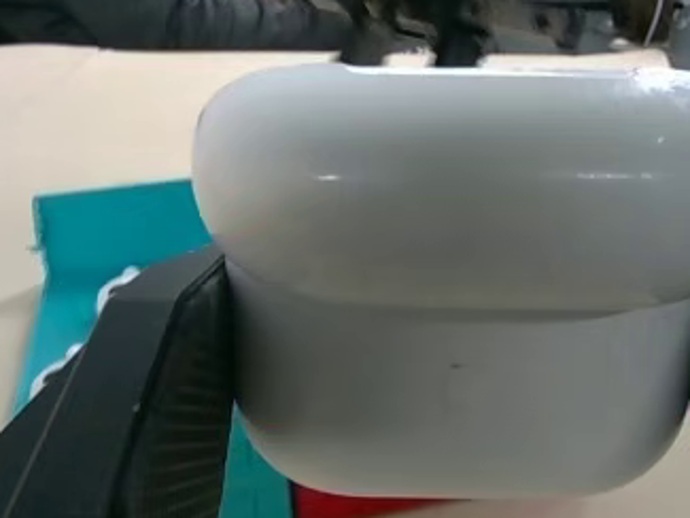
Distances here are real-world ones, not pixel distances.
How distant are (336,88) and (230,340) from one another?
0.030 metres

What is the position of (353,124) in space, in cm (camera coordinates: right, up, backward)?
(0.1, 1.2, -7.5)

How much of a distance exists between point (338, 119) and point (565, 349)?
0.104 ft

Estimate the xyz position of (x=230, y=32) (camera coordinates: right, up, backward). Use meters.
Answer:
(-0.124, 0.247, -0.917)

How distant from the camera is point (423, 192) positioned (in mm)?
74

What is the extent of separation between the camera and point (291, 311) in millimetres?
86

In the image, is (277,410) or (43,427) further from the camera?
(277,410)

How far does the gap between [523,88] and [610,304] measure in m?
0.022

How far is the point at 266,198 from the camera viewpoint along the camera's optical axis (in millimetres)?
76

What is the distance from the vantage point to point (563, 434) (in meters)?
0.086

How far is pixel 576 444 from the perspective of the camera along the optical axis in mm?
86

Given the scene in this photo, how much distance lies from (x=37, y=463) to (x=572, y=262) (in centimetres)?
4.7

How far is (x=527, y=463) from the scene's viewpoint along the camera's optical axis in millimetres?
87

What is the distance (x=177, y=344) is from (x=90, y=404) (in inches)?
0.41

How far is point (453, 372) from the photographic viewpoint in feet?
0.276

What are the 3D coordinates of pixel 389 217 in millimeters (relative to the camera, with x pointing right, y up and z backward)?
(4, 4, -74)

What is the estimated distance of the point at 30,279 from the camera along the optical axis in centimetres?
37.3

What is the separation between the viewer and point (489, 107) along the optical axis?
7.5cm

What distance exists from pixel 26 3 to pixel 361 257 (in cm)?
93.6
